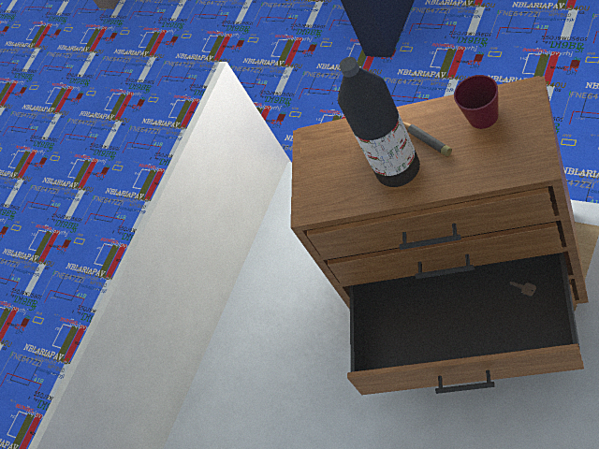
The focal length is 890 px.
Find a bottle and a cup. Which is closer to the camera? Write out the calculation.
Bottle: pixel (377, 124), depth ≈ 153.2 cm
Cup: pixel (476, 97), depth ≈ 169.6 cm
Comparison: 153.2 < 169.6
Closer to the camera: bottle
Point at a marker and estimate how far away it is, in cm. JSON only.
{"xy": [428, 139], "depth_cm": 169.6}
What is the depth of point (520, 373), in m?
1.785
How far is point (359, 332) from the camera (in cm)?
193.5
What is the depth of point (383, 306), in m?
1.988
